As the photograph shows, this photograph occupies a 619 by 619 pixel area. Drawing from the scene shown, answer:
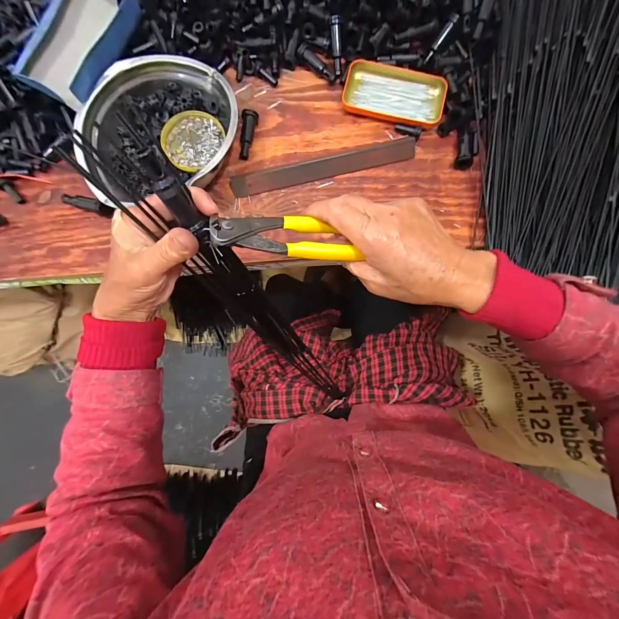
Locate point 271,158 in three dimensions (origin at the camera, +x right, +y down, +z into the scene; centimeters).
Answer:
(-5.5, -22.1, 44.5)

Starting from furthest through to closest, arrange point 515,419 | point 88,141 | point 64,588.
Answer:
1. point 515,419
2. point 88,141
3. point 64,588

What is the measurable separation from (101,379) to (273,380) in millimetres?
304

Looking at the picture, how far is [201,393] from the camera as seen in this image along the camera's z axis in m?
1.15

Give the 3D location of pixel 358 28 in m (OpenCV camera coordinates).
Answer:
(0.072, -0.409, 0.441)

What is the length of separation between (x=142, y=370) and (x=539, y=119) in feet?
1.95

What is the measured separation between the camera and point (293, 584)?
0.17m

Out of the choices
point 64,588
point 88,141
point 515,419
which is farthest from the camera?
point 515,419

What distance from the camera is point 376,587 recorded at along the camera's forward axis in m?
0.16

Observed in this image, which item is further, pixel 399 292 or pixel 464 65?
pixel 464 65

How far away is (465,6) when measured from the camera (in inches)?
16.73

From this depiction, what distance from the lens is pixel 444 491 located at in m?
0.22

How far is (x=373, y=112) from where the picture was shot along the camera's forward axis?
0.45 m

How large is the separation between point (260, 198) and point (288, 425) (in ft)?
1.15

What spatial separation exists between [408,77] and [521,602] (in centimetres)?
58.1

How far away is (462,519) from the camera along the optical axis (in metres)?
0.20

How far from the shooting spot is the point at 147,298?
0.27 m

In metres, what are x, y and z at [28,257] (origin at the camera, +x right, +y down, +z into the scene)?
(-0.399, -0.074, 0.431)

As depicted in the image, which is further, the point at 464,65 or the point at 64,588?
the point at 464,65

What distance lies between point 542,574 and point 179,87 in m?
0.61

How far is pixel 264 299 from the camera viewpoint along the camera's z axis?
0.33 m

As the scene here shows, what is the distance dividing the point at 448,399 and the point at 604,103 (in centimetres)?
46.3

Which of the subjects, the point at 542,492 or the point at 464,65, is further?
the point at 464,65
